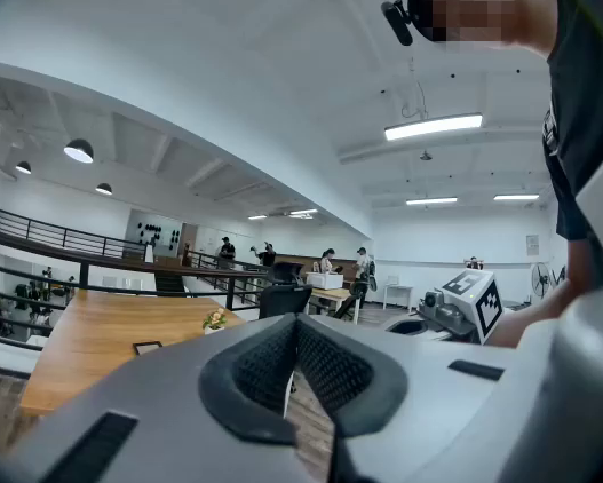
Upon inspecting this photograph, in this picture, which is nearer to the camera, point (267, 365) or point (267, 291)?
point (267, 365)

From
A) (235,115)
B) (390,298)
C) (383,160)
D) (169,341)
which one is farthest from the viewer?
(390,298)

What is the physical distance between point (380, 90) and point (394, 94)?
0.212 metres

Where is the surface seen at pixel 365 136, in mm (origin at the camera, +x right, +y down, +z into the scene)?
(1204, -1915, 2773)

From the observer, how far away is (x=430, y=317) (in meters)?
0.199

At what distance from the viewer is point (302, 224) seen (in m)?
6.233

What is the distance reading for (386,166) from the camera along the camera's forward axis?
3.400m

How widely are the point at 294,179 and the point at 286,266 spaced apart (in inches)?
60.01

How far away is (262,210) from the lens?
6.188 metres

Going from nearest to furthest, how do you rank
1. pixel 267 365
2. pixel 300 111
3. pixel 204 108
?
1. pixel 267 365
2. pixel 204 108
3. pixel 300 111

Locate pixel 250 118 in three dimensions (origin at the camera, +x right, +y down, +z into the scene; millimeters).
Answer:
(-589, -1432, 1676)

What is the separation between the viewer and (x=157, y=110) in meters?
0.912

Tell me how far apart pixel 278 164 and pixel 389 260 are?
4.322m

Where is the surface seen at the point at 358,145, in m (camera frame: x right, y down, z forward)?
(1.147, -1.869, 3.038)

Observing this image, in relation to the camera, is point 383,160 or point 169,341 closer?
point 169,341

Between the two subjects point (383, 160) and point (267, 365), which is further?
point (383, 160)

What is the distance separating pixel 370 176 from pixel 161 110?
13.515ft

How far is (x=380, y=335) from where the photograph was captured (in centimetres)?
7.7

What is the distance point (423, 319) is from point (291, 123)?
2.779 meters

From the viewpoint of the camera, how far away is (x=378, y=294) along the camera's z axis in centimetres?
486.4

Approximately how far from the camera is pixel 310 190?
2632mm

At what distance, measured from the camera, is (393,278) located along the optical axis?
474.2 cm

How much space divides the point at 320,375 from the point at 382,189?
5.001 metres
